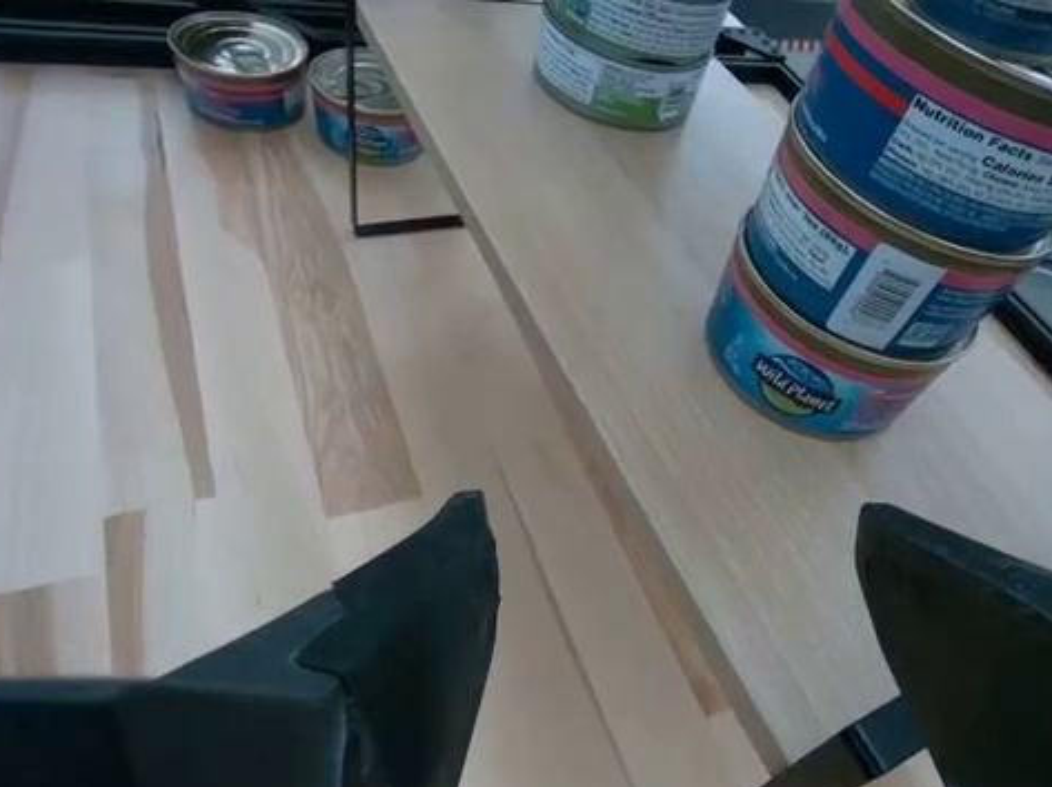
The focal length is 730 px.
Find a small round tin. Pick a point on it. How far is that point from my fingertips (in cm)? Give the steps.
Where the fingertips would meet: pixel (689, 528), depth ≈ 10.9 cm
Small round tin: pixel (390, 145), depth ≈ 50.7 cm
Forward = object depth − fingertip depth = 50.7 − 10.9 = 39.8 cm
Right of the fingertips ≈ -17.2 cm
Down from the fingertips ≈ -20.2 cm
Total distance = √(forward² + right² + down²) = √(39.8² + (-17.2)² + (-20.2)²) = 47.8 cm
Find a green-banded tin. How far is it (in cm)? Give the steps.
Location: (637, 96)
Edges: (536, 58), (693, 100)
Size in the image = √((693 − 536)² + (100 − 58)²) = 163 px
Actual size ≈ 7.7 cm
Distance = focal length × actual size ÷ size in the image = 730 × 7.7 ÷ 163 = 34.5 cm
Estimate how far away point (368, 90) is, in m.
0.48
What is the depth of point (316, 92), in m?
0.49
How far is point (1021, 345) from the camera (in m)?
0.58
